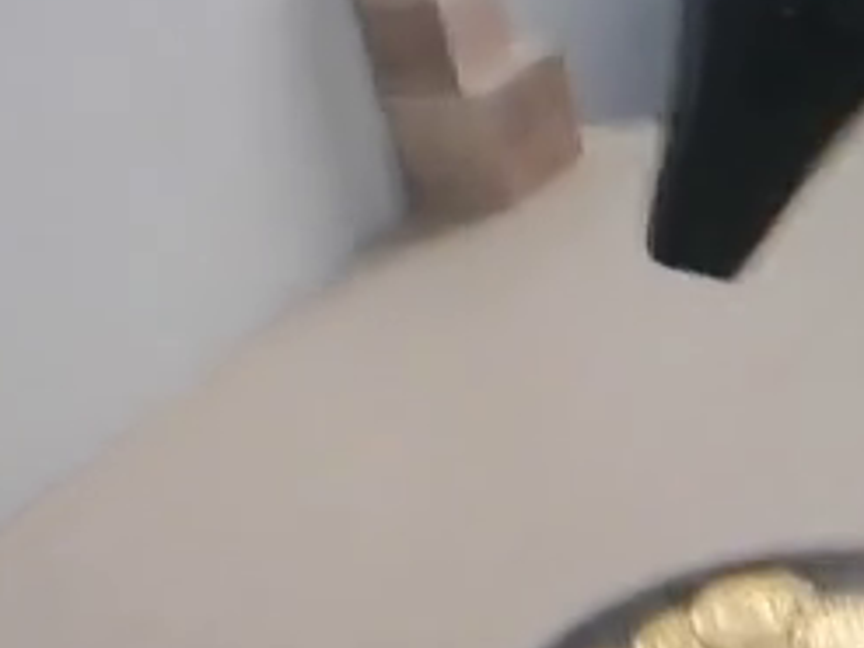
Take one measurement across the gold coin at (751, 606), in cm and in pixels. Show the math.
Actual size ≈ 4.1 cm
Opposite edges: (695, 622), (813, 590)
Apparent size = √((813 - 695)² + (622 - 590)²) = 122 px
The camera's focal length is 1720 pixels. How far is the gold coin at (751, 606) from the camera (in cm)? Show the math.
Distance from the camera = focal length × actual size / apparent size = 1720 × 4.1 / 122 = 57.8 cm
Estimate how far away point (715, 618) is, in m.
0.599
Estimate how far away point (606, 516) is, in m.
0.704
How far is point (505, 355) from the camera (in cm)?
87.5
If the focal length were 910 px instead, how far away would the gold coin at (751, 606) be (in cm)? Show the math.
Distance from the camera = focal length × actual size / apparent size = 910 × 4.1 / 122 = 30.6 cm
